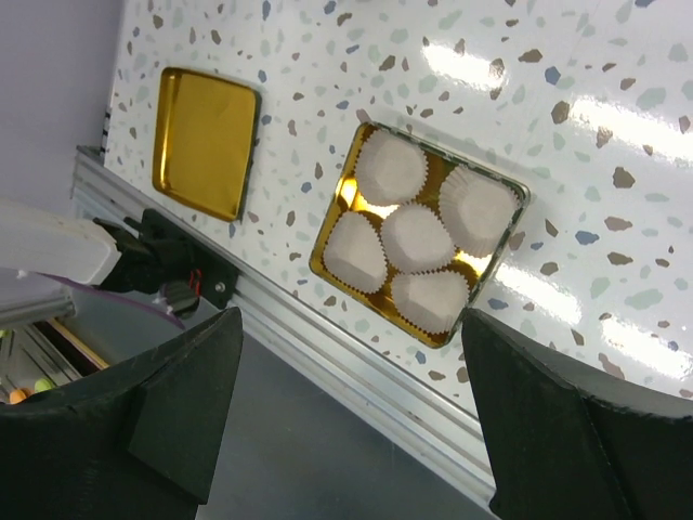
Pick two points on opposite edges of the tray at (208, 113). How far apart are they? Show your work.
Physical size ≈ 17.7 cm
Edge pixels: (193, 207), (212, 76)
Size in pixels = sqrt((212 - 193)^2 + (207 - 76)^2) = 132 px
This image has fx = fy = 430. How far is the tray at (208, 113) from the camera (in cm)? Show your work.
Depth = focal length * physical size / size in pixels = 430 * 17.7 / 132 = 57.7 cm
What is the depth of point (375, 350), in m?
0.507
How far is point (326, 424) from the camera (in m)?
0.556
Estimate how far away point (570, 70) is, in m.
0.363
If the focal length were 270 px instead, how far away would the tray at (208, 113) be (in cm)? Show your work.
Depth = focal length * physical size / size in pixels = 270 * 17.7 / 132 = 36.2 cm
